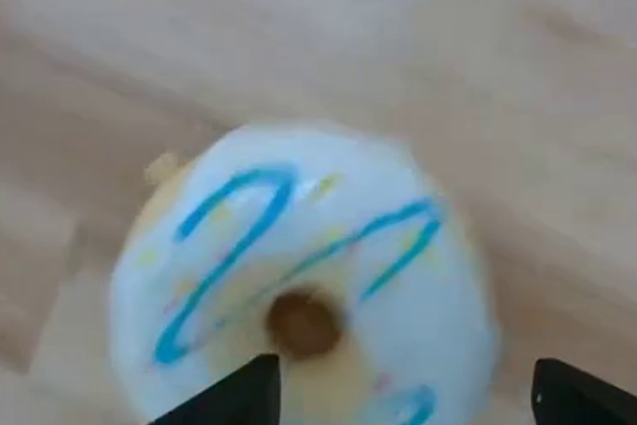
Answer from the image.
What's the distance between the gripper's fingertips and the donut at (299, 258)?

Estimated at 32 millimeters.

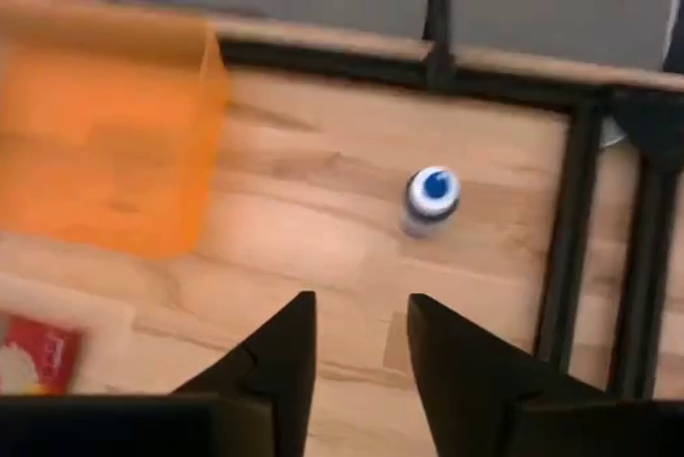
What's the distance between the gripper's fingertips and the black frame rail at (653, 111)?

Estimated at 333 millimeters.

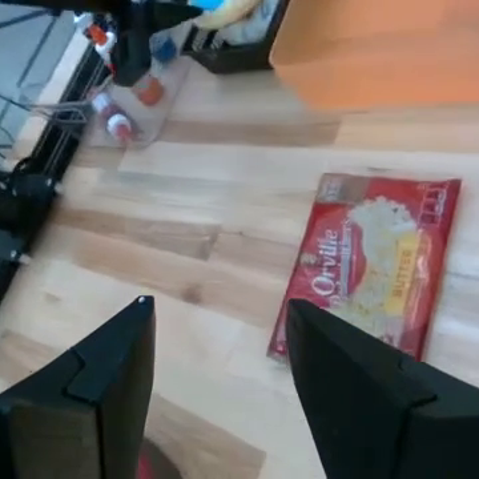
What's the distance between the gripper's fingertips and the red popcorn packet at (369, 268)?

Estimated at 247 millimeters.

